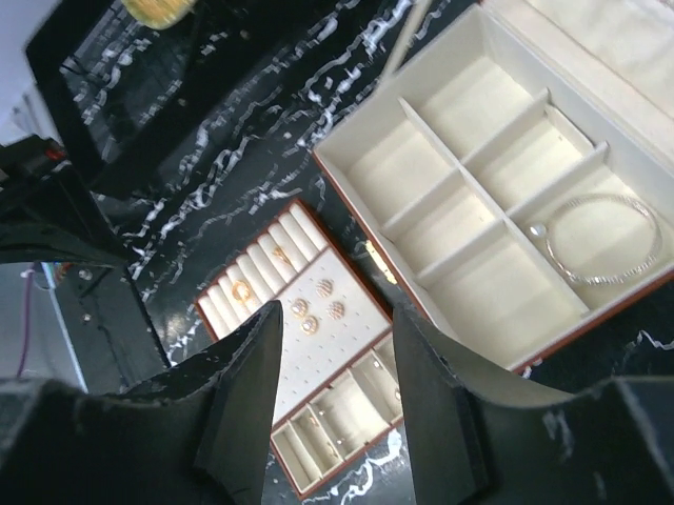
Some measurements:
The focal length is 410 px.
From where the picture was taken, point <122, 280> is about 503 millimeters away.
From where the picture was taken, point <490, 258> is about 322 millimeters away.
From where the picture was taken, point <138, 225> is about 512 millimeters away.
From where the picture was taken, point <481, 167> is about 331 millimeters away.
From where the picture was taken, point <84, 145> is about 556 millimeters away.
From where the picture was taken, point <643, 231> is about 282 millimeters away.
